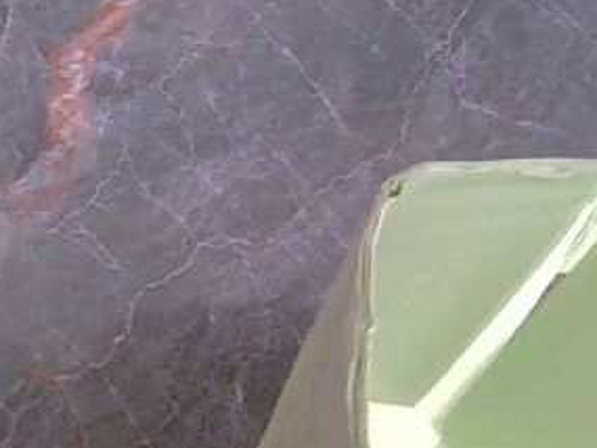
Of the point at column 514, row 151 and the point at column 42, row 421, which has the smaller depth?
The point at column 42, row 421, it seems.

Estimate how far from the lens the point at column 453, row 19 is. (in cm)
Maybe 19.2 cm.

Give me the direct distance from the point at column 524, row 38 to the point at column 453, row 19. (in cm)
Roughly 1.9 cm in a straight line.

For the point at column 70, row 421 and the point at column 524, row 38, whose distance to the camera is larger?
The point at column 524, row 38 is the more distant one.

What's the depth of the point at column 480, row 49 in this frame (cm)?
Estimated at 19.3 cm.

